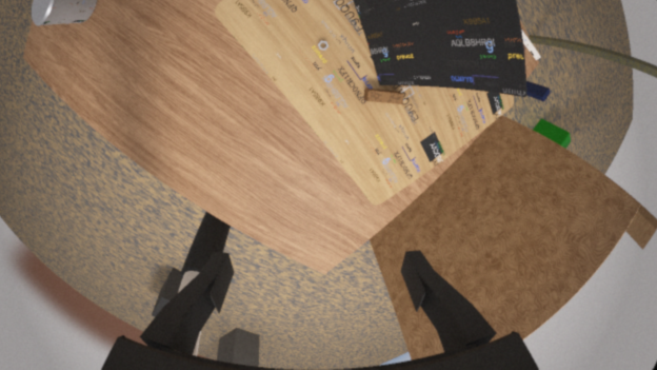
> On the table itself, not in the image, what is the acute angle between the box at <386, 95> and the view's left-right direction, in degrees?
4 degrees
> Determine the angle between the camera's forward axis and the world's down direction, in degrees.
32 degrees
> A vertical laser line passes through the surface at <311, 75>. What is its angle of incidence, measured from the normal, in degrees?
0 degrees
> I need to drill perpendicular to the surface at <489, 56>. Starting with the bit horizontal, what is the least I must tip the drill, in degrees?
27 degrees
